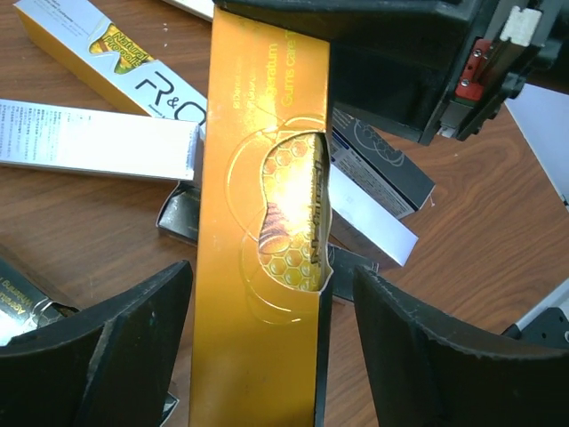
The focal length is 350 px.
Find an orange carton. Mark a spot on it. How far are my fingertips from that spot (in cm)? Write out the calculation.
Where the fingertips would meet: pixel (271, 273), depth ≈ 14.8 cm
Orange carton: pixel (260, 359), depth ≈ 10.7 cm
Forward = object depth - fingertip depth = 10.7 - 14.8 = -4.1 cm
Right of the fingertips ≈ -0.1 cm
Down from the fingertips ≈ 2.0 cm
Total distance = sqrt(forward^2 + right^2 + down^2) = sqrt((-4.1)^2 + (-0.1)^2 + 2.0^2) = 4.6 cm
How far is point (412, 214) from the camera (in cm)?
39.9
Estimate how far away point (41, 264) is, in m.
0.263
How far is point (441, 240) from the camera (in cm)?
40.2
